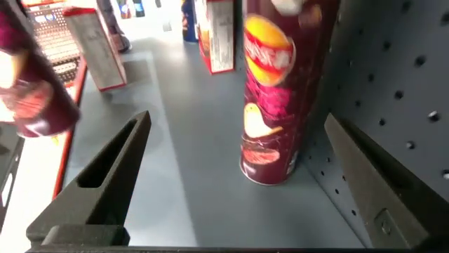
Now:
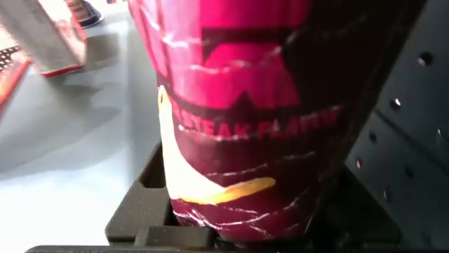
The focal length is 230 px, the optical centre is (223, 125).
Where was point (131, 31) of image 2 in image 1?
[156, 59]
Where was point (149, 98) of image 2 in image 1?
[177, 108]
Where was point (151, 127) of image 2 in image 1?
[181, 127]
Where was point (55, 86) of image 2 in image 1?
[108, 98]
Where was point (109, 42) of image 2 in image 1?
[139, 67]
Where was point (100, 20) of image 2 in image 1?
[130, 49]
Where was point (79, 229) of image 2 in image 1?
[147, 181]
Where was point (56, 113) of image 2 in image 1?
[114, 116]
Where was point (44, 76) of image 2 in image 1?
[100, 91]
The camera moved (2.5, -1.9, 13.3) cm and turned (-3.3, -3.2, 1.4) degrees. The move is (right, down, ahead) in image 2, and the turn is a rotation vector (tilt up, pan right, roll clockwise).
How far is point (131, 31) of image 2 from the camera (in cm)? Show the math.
Match in image 1: (156, 59)
Lens distortion: small
With the camera's turn undone = (156, 59) rotated by (3.3, 3.2, -1.4) degrees = (167, 47)
Parallax in x = 167 - 131 = 36 px
Pixels from centre = 167 - 223 = -56 px
Depth = (focal length * move right - pixels from centre * move ahead) / parallax = (230 * 2.5 - (-56) * 13.3) / 36 = (575 - (-744.8)) / 36 = 1319.8 / 36 = 36.7 cm
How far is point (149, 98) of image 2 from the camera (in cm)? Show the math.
Match in image 1: (177, 108)
Lens distortion: small
With the camera's turn undone = (177, 108) rotated by (3.3, 3.2, -1.4) degrees = (189, 96)
Parallax in x = 189 - 149 = 40 px
Pixels from centre = 189 - 223 = -34 px
Depth = (focal length * move right - pixels from centre * move ahead) / parallax = (230 * 2.5 - (-34) * 13.3) / 40 = (575 - (-452.2)) / 40 = 1027.2 / 40 = 25.7 cm
